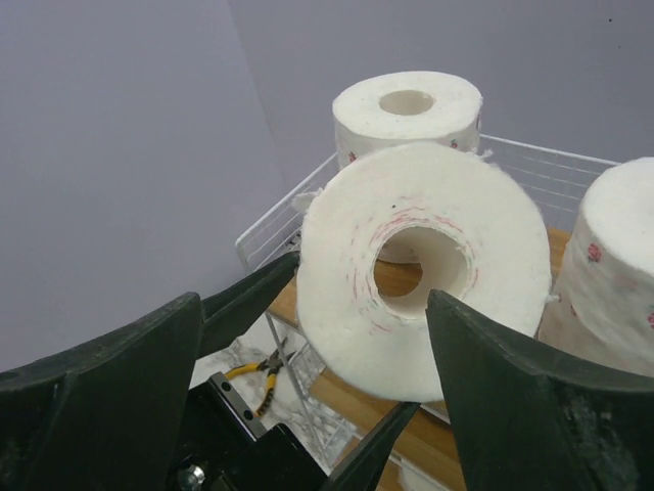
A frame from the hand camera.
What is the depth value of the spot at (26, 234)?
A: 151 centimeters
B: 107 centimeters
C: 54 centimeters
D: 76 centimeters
C
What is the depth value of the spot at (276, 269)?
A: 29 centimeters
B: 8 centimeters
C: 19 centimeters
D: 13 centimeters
C
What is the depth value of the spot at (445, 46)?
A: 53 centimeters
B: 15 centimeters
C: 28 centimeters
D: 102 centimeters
A
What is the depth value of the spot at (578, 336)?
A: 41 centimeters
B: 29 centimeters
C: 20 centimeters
C
